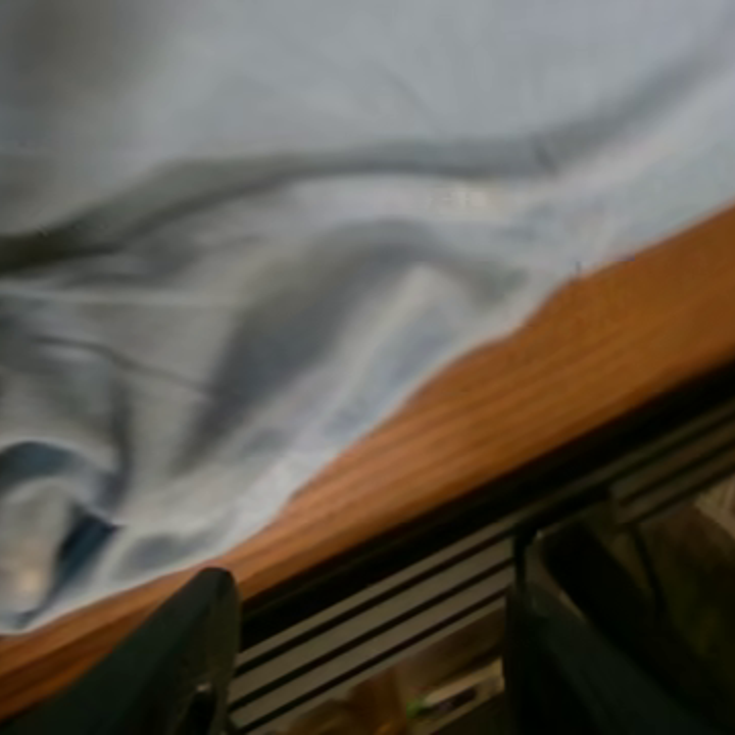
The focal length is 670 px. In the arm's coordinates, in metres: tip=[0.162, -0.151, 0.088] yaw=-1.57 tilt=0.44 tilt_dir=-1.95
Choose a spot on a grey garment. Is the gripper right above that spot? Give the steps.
Grey garment: pixel (125, 227)
Spot straight below the gripper: (217, 288)
Error right in the image: about -0.020 m
Error up in the image: about 0.020 m
Image right, in the arm's axes = (cos(yaw), sin(yaw)) = (cos(-1.57), sin(-1.57)) = (0.001, -1.000)
Image up, in the arm's axes = (-sin(yaw), cos(yaw)) = (1.000, 0.001)
Move = error right * image right + error up * image up = -0.020 * (0.001, -1.000) + 0.020 * (1.000, 0.001) = (0.020, 0.020) m
New position = tip + move = (0.162, -0.151) + (0.020, 0.020) = (0.182, -0.131) m
Distance to move = sqrt(0.020^2 + 0.020^2) = 0.028 m
Lined up (within 0.02 m)? 0.028 >= 0.02, so no
